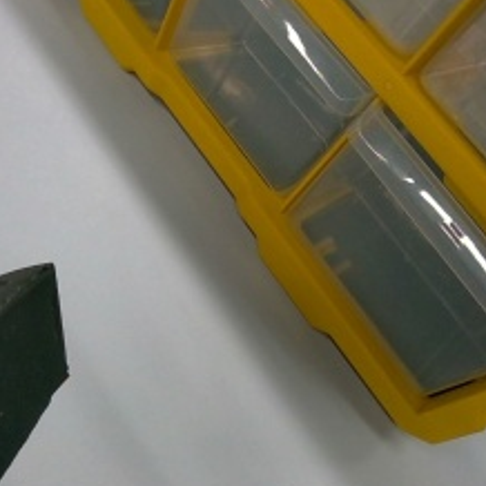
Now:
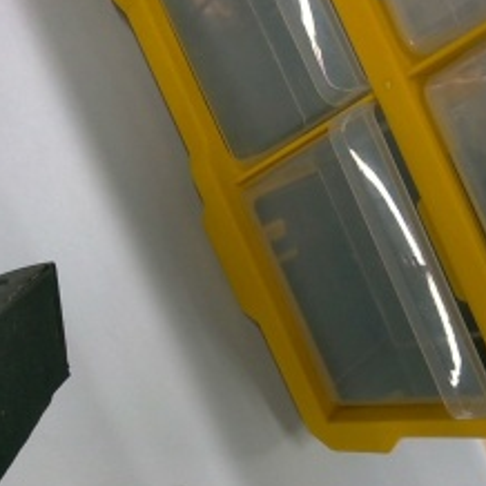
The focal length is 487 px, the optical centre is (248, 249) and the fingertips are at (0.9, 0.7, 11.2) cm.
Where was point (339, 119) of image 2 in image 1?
[355, 126]
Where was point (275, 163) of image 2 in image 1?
[310, 183]
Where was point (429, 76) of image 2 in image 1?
[422, 68]
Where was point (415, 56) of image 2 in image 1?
[405, 56]
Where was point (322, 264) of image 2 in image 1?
[375, 264]
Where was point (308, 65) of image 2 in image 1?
[320, 92]
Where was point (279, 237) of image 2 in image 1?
[331, 252]
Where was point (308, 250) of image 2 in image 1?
[361, 259]
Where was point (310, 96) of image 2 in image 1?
[327, 119]
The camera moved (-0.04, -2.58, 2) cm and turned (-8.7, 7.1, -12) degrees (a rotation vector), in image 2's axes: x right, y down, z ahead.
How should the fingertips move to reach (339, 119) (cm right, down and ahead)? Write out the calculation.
Same point in image 1: (355, 126)
Lens distortion: small
Without the rotation = (355, 126) rotated by (8.7, -7.1, 12) degrees = (328, 68)
Disparity in y = 68 - 119 = -51 px
Pixels from centre = 68 - 249 = -181 px
Depth = (focal length × move down - pixels from centre × move ahead) / disparity = (487 × (-2.58) - (-181) × 2) / (-51) = (-1256.46 - (-362)) / (-51) = -894.46 / (-51) = 17.5 cm
Right of the camera = (x - centre x) × depth / focal length = (339 - 248) × 17.5 / 487 = 3.3 cm
Down from the camera = (y - centre y) × depth / focal length = (119 - 249) × 17.5 / 487 = -4.7 cm
From the fingertips = (right, down, depth) - fingertips = (3.3, -4.7, 17.5) - (0.9, 0.7, 11.2) = (2.4, -5.4, 6.3) cm
Would the fingertips close on that exact spot? no
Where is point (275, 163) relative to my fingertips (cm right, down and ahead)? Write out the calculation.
Same point in image 1: (310, 183)
Lens distortion: small
Without the rotation = (310, 183) rotated by (8.7, -7.1, 12) degrees = (271, 116)
Disparity in y = 116 - 163 = -47 px
Pixels from centre = 116 - 249 = -133 px
Depth = (focal length × move down - pixels from centre × move ahead) / disparity = (487 × (-2.58) - (-133) × 2) / (-47) = (-1256.46 - (-266)) / (-47) = -990.46 / (-47) = 21.1 cm
Right of the camera = (x - centre x) × depth / focal length = (275 - 248) × 21.1 / 487 = 1.2 cm
Down from the camera = (y - centre y) × depth / focal length = (163 - 249) × 21.1 / 487 = -3.7 cm
From the fingertips = (right, down, depth) - fingertips = (1.2, -3.7, 21.1) - (0.9, 0.7, 11.2) = (0.3, -4.4, 9.9) cm
Would the fingertips close on that exact spot? no
